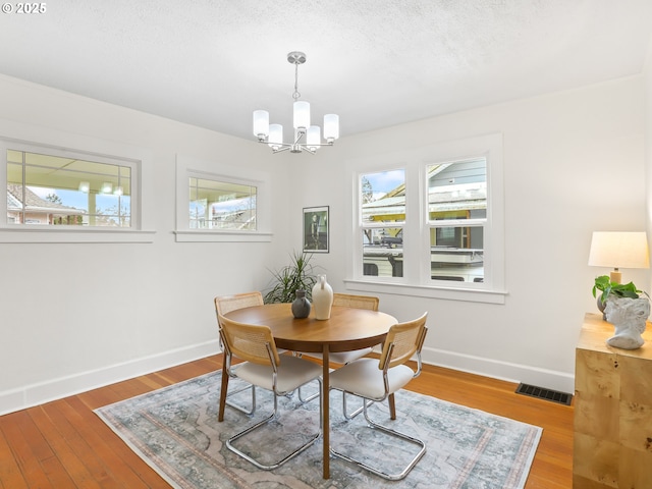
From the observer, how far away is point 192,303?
12.8 feet

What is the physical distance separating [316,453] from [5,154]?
3.21m

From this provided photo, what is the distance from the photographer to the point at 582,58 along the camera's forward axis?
8.07ft

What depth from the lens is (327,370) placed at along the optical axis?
2.04 m

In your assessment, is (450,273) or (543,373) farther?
(450,273)

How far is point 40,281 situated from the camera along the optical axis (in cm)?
288

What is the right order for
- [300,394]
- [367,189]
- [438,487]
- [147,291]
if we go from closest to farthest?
[438,487]
[300,394]
[147,291]
[367,189]

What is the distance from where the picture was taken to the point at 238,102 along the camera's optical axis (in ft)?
10.6

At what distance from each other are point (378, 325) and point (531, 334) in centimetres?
174

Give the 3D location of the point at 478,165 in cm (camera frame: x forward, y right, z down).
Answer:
(349, 151, -78)

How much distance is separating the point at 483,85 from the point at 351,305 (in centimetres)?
216

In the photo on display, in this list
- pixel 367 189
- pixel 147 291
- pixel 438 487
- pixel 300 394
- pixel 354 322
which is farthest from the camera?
pixel 367 189

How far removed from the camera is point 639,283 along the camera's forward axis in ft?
8.86

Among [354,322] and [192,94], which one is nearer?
[354,322]

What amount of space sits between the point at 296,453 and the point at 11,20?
10.0 ft

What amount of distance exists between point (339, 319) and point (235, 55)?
1.97 meters

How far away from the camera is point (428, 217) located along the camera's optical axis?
12.5 feet

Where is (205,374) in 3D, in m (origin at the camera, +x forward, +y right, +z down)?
(3.47, -1.19, 1.28)

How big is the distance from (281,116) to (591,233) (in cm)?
297

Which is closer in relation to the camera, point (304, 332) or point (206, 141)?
point (304, 332)

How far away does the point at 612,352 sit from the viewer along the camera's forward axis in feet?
5.50

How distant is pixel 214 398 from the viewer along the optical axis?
2.93m

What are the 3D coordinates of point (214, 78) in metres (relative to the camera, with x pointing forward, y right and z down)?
(2.76, -0.88, -1.30)
